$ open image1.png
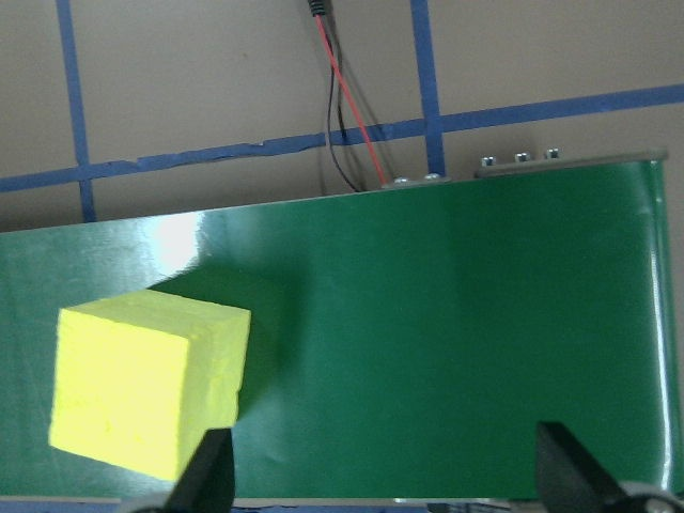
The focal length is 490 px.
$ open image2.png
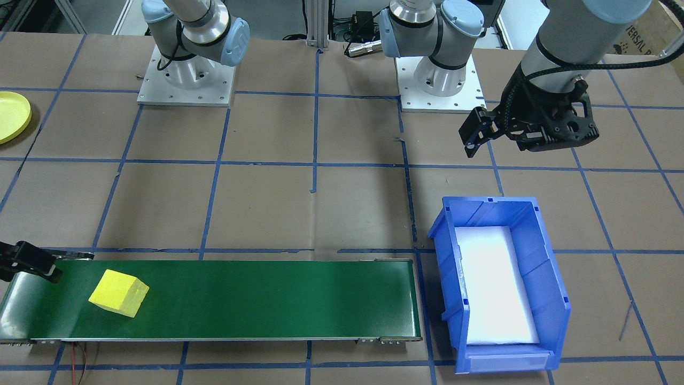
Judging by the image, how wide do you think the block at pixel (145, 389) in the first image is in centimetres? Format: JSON {"result_cm": 8.3}
